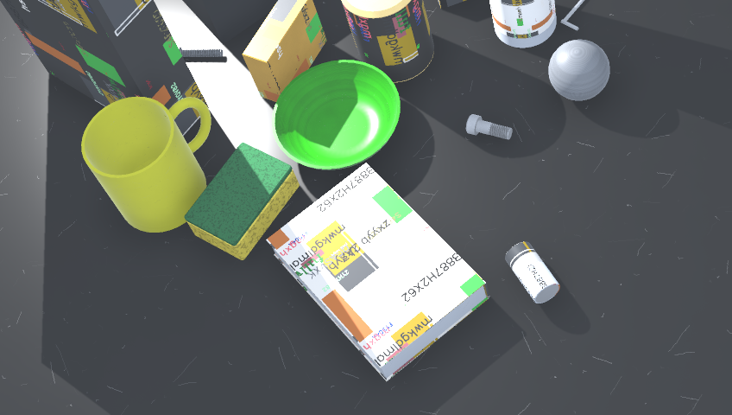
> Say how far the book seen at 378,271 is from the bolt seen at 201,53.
It's about 1.1 feet.
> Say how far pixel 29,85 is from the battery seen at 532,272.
It's about 1.9 feet.
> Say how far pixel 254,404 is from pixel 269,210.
It's about 0.6 feet.
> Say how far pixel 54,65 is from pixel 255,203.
It's about 1.0 feet.
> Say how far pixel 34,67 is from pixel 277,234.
It's about 1.2 feet.
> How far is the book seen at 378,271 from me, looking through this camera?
3.8 feet.
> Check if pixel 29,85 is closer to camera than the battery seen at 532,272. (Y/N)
N
